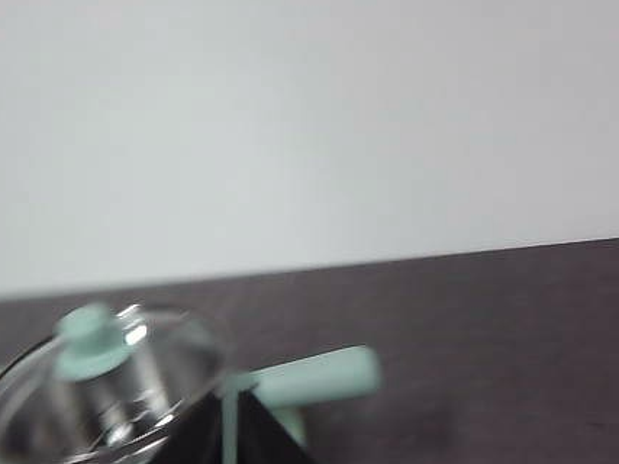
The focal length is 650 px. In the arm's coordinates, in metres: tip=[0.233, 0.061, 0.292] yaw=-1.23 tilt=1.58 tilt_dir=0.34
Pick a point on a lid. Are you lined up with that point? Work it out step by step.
Lid: pixel (106, 383)
Going straight down, the gripper lands: below the picture
Offset right in the picture ≈ -0.103 m
Offset up in the picture ≈ 0.233 m
Picture right, in the arm's axes = (cos(yaw), sin(yaw)) = (cos(-1.23), sin(-1.23)) = (0.334, -0.942)
Picture up, in the arm's axes = (-sin(yaw), cos(yaw)) = (0.942, 0.334)
Move = offset right * picture right + offset up * picture up = -0.103 * (0.334, -0.942) + 0.233 * (0.942, 0.334) = (0.185, 0.175) m
Goal = tip + move = (0.233, 0.061) + (0.185, 0.175) = (0.418, 0.236) m
Distance to move = sqrt(0.185^2 + 0.175^2) = 0.255 m
Lined up (within 0.02 m)? 0.255 >= 0.02, so no
